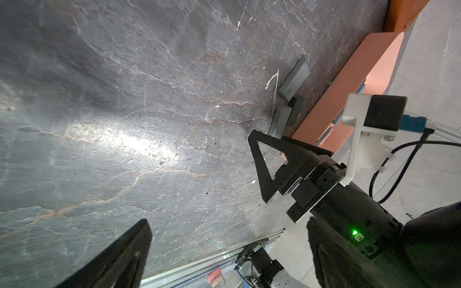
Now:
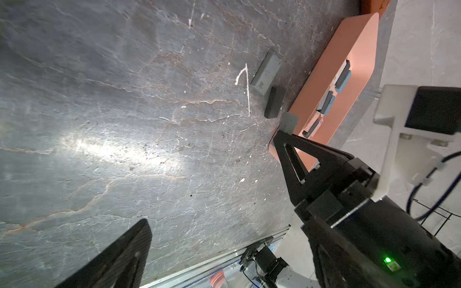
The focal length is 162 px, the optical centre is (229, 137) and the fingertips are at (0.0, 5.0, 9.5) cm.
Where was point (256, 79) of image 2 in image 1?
[285, 85]
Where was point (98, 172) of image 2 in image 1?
[131, 164]
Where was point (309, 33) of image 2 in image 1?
[337, 45]
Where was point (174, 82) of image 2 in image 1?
[214, 82]
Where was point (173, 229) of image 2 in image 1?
[185, 224]
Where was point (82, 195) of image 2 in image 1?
[113, 185]
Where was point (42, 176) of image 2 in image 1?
[82, 164]
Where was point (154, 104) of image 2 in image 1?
[193, 101]
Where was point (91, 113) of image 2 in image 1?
[137, 105]
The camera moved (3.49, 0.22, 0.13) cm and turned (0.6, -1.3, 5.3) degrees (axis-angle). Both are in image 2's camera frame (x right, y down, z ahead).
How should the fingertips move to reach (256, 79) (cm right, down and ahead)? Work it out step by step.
In image 1: (285, 85)
Lens distortion: small
Corrected for the turn = (285, 85) rotated by (-0.6, 1.3, -5.3) degrees = (284, 81)
Parallax in x = 284 - 256 = 28 px
Pixels from centre = 284 - 229 = 55 px
Depth = (focal length * move right - pixels from centre * move ahead) / parallax = (162 * 3.49 - 55 * 0.13) / 28 = (565.38 - 7.15) / 28 = 558.23 / 28 = 19.9 cm
Right of the camera ≈ 3.3 cm
Down from the camera ≈ -6.8 cm
Offset = (right, down, depth) - fingertips = (3.3, -6.8, 19.9) - (0.0, 5.0, 9.5) = (3.3, -11.8, 10.4) cm
Between the fingers? no
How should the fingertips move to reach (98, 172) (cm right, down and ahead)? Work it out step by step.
In image 1: (131, 164)
Lens distortion: small
Corrected for the turn = (131, 164) rotated by (-0.6, 1.3, -5.3) degrees = (139, 174)
Parallax in x = 139 - 98 = 41 px
Pixels from centre = 139 - 229 = -90 px
Depth = (focal length * move right - pixels from centre * move ahead) / parallax = (162 * 3.49 - (-90) * 0.13) / 41 = (565.38 - (-11.7)) / 41 = 577.08 / 41 = 14.1 cm
Right of the camera ≈ -11.5 cm
Down from the camera ≈ 2.9 cm
Offset = (right, down, depth) - fingertips = (-11.5, 2.9, 14.1) - (0.0, 5.0, 9.5) = (-11.5, -2.1, 4.6) cm
Between the fingers? no
